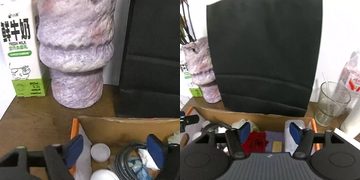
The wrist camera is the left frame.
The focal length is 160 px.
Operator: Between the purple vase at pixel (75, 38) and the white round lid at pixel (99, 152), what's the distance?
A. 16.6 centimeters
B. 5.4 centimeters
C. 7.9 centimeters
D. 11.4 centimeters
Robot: A
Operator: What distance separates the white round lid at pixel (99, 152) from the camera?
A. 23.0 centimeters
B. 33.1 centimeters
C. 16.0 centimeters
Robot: A
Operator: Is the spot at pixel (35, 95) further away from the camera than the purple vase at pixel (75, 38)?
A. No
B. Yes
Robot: B
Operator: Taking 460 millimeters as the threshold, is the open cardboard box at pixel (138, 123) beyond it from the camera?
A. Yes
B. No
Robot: B
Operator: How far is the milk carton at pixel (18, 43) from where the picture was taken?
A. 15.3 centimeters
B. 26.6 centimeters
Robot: B
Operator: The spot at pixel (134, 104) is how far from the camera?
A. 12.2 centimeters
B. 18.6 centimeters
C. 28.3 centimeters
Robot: C
